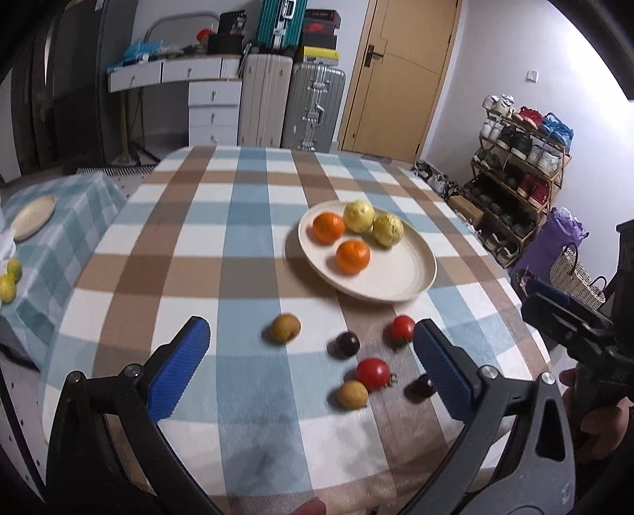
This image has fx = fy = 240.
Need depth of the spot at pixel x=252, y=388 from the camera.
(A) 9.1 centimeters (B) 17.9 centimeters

(B)

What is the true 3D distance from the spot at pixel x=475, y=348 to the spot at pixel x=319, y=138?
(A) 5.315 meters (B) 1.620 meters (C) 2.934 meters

(B)

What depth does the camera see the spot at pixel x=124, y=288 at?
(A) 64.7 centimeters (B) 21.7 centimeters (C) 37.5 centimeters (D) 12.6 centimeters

(B)

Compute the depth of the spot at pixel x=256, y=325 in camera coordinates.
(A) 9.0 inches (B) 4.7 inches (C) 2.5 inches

(A)

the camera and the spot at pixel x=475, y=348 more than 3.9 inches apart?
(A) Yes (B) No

(A)

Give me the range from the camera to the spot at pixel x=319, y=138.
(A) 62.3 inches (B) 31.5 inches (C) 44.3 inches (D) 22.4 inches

(A)

